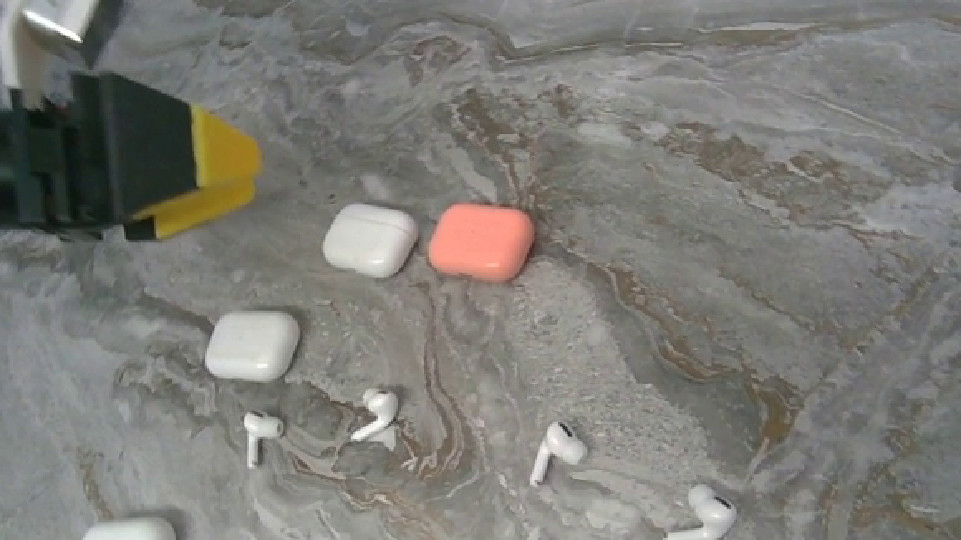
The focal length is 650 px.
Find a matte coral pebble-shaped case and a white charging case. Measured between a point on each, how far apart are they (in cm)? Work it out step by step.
Matte coral pebble-shaped case: pixel (479, 241), depth ≈ 36.1 cm
White charging case: pixel (368, 241), depth ≈ 39.3 cm
Gap across the image ≈ 6.9 cm
Depth gap = 39.3 - 36.1 = 3.2 cm
Distance = sqrt(gap across the image^2 + depth gap^2) = sqrt(6.9^2 + 3.2^2) = 7.6 cm
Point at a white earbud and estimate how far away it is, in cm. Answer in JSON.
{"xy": [714, 512], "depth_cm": 27.0}
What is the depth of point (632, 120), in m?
0.388
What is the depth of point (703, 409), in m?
0.299
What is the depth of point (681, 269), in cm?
33.4
